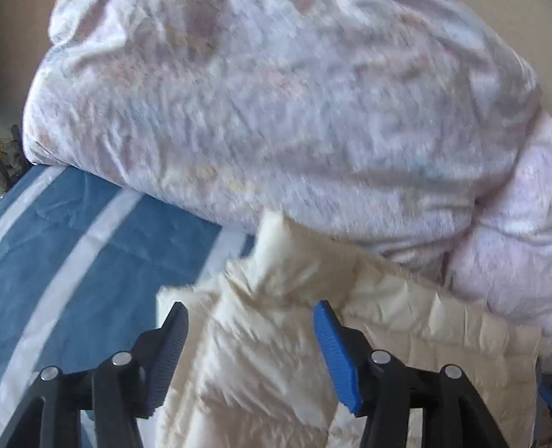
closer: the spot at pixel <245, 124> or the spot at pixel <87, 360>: the spot at pixel <87, 360>
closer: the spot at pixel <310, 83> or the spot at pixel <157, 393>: the spot at pixel <157, 393>
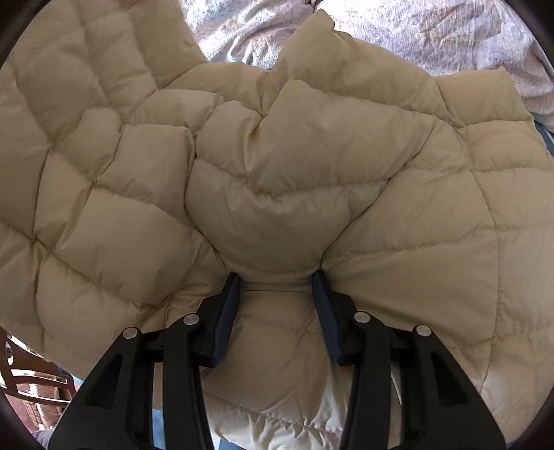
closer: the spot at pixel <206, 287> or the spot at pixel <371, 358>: the spot at pixel <371, 358>
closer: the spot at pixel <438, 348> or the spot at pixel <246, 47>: the spot at pixel <438, 348>
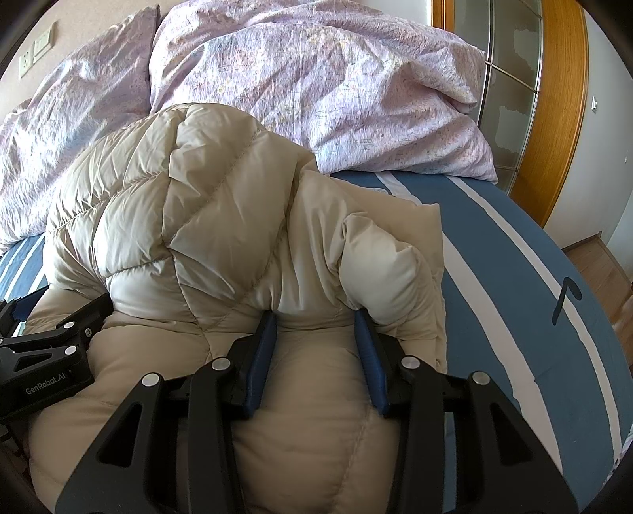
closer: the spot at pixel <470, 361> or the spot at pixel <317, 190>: the spot at pixel <317, 190>
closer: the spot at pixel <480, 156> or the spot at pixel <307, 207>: the spot at pixel <307, 207>
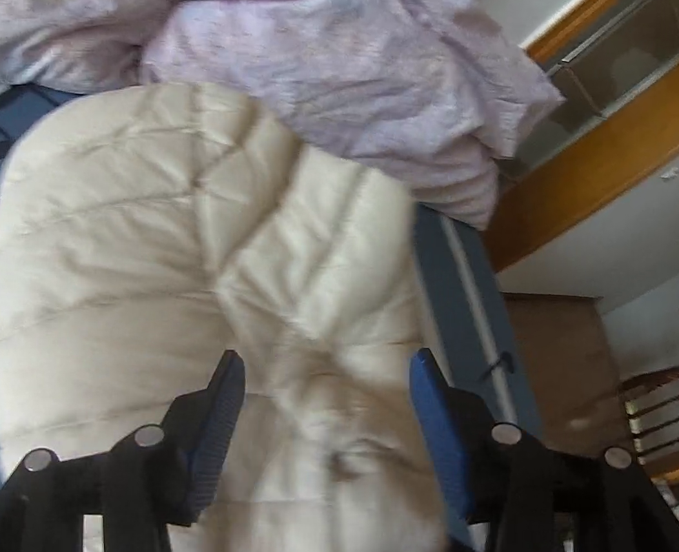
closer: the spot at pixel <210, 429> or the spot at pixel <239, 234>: the spot at pixel <210, 429>
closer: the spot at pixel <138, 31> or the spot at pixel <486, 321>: the spot at pixel <138, 31>
